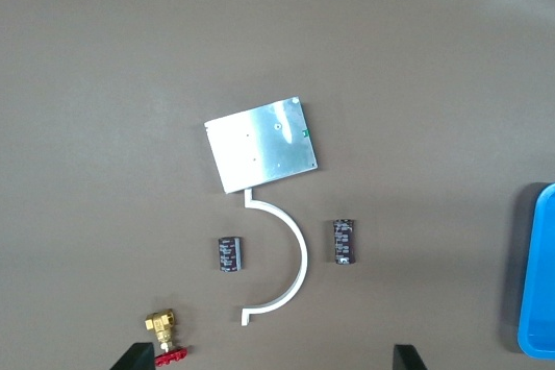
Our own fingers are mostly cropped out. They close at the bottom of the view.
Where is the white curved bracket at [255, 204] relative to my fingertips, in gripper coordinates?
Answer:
left by 5.1 cm, up by 4.0 cm and forward by 40.5 cm
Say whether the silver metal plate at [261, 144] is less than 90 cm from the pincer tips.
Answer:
yes
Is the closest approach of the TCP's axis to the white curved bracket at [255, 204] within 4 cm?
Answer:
no
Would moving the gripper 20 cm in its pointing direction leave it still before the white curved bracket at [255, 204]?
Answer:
yes
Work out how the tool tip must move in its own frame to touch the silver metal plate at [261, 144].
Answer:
left by 4.0 cm, up by 12.1 cm and forward by 38.7 cm
